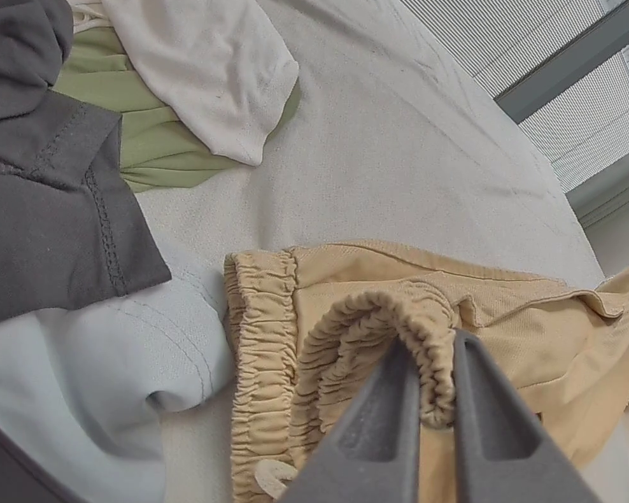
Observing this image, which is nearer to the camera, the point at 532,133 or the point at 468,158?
the point at 468,158

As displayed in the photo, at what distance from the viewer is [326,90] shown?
29.8 cm

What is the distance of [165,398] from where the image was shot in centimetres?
11.5

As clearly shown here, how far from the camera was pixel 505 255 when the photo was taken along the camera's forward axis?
15.39 inches

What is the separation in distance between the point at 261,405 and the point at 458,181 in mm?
374

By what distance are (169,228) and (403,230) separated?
18.7cm

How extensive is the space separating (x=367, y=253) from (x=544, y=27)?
1.351 m

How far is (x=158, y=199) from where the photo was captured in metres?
0.170

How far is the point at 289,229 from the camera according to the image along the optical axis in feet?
0.699

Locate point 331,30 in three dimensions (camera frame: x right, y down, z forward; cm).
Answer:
(0.6, -26.9, 35.6)

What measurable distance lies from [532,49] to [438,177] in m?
1.160

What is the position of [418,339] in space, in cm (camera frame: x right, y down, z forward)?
(2.3, 2.2, 7.7)

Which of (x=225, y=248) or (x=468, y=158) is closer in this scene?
(x=225, y=248)

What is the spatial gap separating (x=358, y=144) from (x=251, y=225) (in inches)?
5.80

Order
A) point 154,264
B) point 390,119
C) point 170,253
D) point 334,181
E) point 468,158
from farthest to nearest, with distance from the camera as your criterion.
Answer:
point 468,158
point 390,119
point 334,181
point 170,253
point 154,264

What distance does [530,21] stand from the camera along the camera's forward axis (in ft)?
2.797

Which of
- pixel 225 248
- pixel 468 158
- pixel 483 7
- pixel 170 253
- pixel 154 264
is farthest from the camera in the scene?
pixel 483 7

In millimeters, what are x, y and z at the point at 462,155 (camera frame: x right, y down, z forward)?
(221, -143, 452)

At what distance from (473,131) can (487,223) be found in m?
0.273

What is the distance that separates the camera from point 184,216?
0.176m

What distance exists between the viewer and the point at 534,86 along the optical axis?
102.7cm

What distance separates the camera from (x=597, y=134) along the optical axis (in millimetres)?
1159
